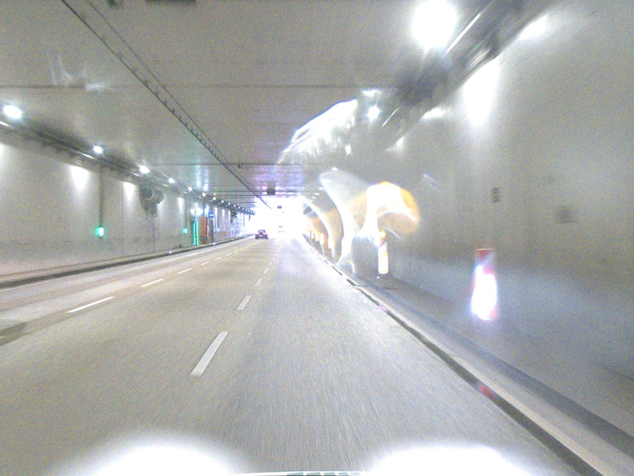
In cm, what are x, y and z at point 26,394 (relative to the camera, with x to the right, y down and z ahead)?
(-278, 142, 606)

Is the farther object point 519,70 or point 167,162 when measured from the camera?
point 167,162

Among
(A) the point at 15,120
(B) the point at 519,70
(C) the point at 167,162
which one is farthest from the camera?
(C) the point at 167,162

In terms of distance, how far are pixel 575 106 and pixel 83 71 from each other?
11.6m

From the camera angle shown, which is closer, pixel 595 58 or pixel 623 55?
pixel 623 55

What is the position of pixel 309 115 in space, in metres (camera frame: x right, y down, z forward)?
(-0.25, -3.87, 21.18)

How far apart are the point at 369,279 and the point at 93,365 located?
1374cm

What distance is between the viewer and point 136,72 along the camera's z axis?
15.2m

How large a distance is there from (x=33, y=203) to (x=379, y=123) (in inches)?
494

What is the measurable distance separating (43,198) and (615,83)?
2113 cm

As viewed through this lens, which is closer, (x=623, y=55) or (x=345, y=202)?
(x=623, y=55)

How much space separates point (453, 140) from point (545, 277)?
5.38m

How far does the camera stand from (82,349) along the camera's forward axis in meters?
8.17

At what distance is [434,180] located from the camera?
15411 mm

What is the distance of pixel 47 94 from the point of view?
17611 millimetres

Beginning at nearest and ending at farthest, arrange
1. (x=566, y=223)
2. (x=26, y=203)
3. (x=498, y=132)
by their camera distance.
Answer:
(x=566, y=223) → (x=498, y=132) → (x=26, y=203)

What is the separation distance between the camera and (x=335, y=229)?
1975 inches

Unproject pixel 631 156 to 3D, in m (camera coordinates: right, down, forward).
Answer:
(3.17, -0.78, 6.52)

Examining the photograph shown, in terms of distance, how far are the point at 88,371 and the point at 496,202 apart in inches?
275

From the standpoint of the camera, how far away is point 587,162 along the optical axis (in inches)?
292

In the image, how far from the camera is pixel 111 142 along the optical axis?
87.5 feet

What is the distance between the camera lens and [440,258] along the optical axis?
14.8 meters

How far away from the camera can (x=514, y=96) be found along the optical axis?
9775 mm
